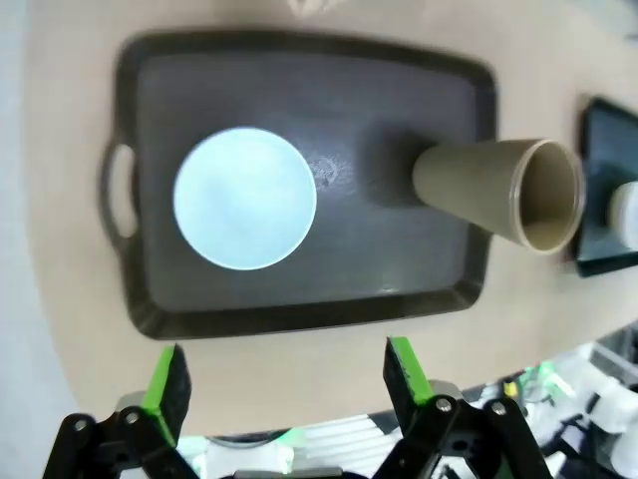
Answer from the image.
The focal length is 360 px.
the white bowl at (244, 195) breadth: 11.6 cm.
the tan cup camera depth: 26.9 cm.
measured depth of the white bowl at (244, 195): 29.3 cm.
